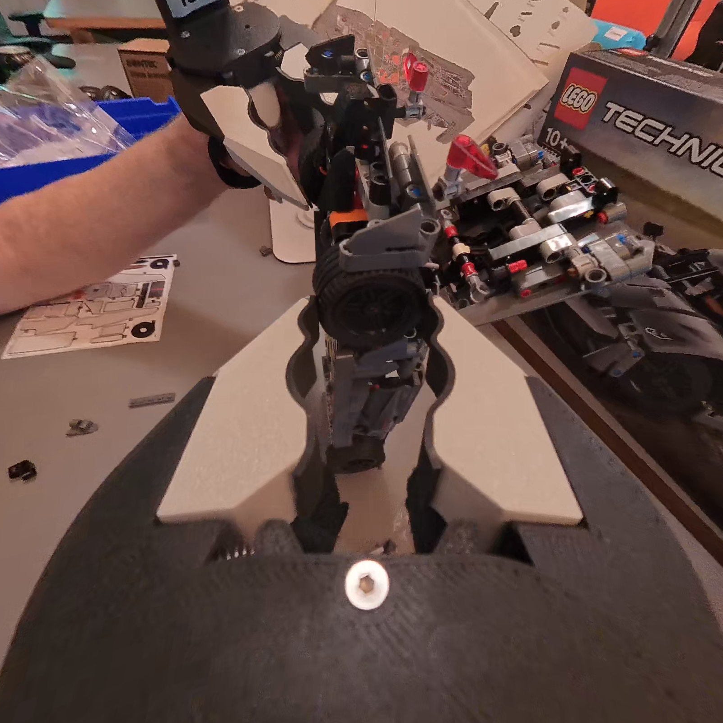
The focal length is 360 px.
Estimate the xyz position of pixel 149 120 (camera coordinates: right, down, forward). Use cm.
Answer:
(-36.3, -41.9, 60.5)

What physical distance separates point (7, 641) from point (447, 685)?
350mm

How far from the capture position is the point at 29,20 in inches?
66.54

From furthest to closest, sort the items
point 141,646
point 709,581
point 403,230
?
point 709,581, point 403,230, point 141,646

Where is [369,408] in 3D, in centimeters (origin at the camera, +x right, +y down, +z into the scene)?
(0.5, 2.5, 21.4)

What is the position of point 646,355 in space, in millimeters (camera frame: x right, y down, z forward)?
(255, -8, 318)

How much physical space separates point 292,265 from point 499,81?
1.053 feet

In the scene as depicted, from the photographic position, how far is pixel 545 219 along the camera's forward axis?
0.159 m

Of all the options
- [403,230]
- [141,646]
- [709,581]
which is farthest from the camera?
[709,581]

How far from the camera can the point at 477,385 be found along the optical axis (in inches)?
3.53

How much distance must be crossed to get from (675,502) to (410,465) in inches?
9.26

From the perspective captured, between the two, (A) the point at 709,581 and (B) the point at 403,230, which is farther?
(A) the point at 709,581

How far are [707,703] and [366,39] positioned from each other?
485mm

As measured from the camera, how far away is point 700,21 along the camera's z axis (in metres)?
1.377

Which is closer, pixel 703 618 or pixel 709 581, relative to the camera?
pixel 703 618

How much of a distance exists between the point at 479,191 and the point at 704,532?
351 mm

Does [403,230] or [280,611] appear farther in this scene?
[403,230]

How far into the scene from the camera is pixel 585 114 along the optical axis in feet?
0.974

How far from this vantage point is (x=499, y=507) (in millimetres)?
65

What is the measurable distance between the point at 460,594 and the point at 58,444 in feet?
1.322

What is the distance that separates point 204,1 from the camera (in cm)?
21.9

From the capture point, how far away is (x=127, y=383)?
1.239ft

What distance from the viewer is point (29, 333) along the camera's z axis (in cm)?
41.1
